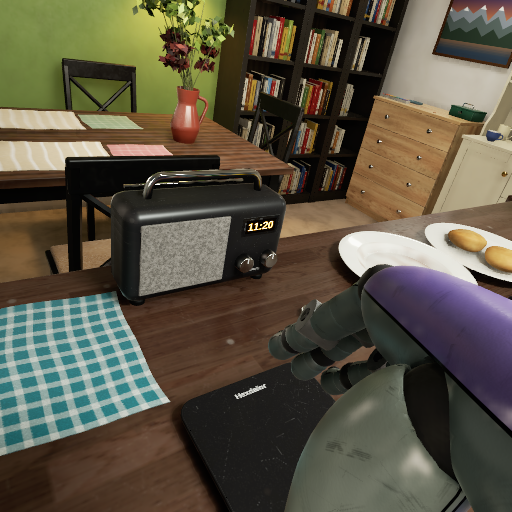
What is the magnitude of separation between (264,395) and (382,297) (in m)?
0.379

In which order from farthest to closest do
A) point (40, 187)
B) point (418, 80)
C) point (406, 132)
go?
point (418, 80) → point (406, 132) → point (40, 187)

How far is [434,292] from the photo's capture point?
9.3cm

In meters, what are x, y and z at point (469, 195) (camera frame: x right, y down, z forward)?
(1.479, -0.419, 2.771)

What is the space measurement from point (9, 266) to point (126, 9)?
1.600 meters

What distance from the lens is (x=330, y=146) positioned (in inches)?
134.03

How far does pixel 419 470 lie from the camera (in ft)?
0.229

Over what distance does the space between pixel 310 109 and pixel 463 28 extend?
1305 millimetres

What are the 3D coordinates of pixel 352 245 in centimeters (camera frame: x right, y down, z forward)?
(19.8, -2.2, 82.2)

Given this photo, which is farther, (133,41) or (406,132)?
(406,132)

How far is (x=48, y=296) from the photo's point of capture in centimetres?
56.3

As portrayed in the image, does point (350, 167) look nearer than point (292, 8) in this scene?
No

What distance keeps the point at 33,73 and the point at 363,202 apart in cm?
260.4

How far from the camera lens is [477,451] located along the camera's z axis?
0.199ft

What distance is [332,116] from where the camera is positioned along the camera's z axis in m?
3.208

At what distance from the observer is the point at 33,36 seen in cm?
216.1

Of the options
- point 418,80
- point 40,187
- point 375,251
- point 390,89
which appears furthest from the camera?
point 390,89

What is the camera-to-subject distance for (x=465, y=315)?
3.16 inches

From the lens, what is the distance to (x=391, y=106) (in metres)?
3.151

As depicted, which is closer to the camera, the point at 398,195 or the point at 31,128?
the point at 31,128

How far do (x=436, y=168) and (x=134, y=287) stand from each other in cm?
288.4

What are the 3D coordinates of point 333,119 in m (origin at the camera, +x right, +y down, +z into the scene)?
(0.626, -1.103, 3.232)

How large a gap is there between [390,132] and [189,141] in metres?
1.983
